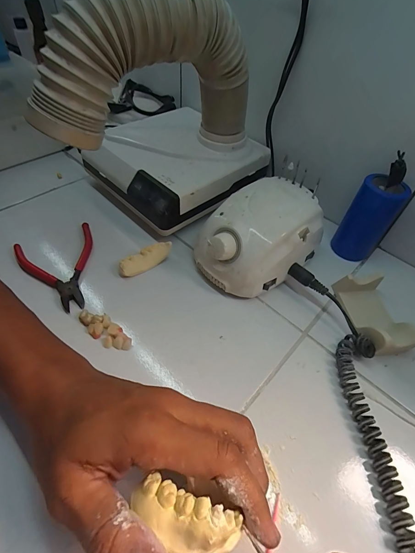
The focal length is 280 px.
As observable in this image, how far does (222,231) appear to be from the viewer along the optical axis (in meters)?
0.298

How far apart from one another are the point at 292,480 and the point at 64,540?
0.535 feet

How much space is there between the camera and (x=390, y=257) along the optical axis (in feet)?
1.264

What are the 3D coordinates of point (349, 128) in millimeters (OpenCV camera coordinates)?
(258, -270, 500)

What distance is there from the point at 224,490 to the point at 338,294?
0.245 meters

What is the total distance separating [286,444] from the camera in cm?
23.8

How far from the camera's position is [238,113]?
34.6 cm

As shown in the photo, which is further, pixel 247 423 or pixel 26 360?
pixel 26 360

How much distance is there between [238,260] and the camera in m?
0.294

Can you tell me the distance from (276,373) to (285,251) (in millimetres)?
122

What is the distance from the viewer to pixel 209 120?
1.140ft

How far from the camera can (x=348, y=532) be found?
0.675 ft

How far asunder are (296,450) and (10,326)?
252 mm

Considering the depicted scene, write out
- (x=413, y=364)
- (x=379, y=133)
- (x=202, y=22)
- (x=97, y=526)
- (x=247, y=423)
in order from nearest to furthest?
(x=97, y=526) → (x=247, y=423) → (x=202, y=22) → (x=413, y=364) → (x=379, y=133)

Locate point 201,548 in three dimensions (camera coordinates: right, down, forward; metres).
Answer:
(-0.003, 0.131, 0.143)

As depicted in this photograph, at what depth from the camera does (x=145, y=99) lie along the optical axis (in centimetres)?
48.5

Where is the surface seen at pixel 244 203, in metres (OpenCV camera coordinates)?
(0.041, -0.081, 0.307)

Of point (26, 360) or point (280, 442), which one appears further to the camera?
point (280, 442)

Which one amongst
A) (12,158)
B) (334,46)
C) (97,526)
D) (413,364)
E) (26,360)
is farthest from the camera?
(12,158)

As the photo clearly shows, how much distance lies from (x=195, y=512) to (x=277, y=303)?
0.703 feet

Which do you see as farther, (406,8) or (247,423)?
(406,8)

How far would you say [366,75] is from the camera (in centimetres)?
43.0

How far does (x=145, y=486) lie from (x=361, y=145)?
24.80 inches
